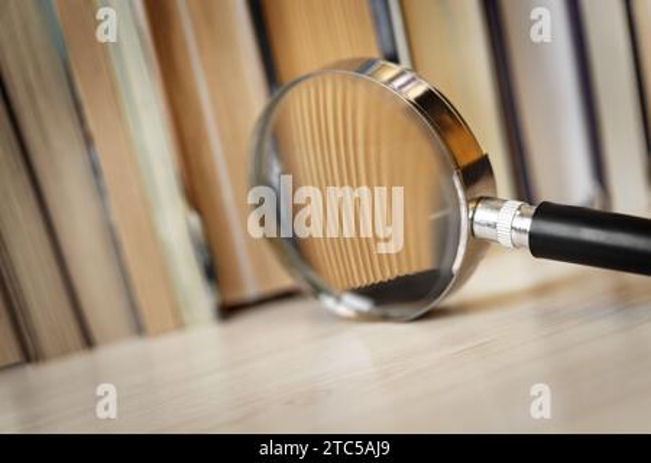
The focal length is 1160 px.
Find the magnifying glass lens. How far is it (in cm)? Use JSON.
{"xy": [359, 196], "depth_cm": 33.9}
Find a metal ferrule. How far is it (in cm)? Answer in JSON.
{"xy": [502, 222], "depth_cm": 31.5}
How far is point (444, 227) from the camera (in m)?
0.328
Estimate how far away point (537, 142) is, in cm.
36.8
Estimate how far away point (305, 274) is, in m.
0.360
